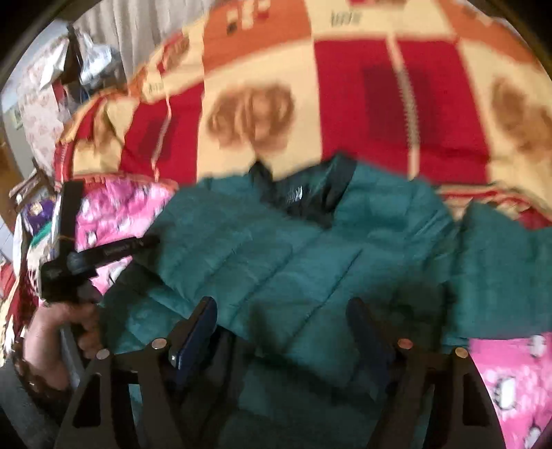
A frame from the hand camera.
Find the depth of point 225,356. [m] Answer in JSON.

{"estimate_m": 0.155}

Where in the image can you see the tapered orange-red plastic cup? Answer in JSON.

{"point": null}

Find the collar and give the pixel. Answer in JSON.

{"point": [304, 197]}

